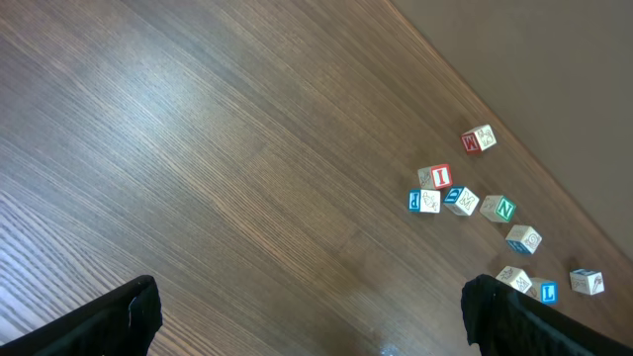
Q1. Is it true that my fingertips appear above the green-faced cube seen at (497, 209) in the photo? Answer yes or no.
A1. No

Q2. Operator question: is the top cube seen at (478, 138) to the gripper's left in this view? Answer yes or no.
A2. No

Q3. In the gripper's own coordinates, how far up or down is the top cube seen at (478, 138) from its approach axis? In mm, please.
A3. Down 78 mm

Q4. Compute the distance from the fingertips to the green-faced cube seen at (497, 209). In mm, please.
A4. Approx. 449 mm

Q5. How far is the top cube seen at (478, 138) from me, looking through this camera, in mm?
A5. Approx. 459 mm

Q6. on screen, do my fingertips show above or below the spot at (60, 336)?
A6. Above

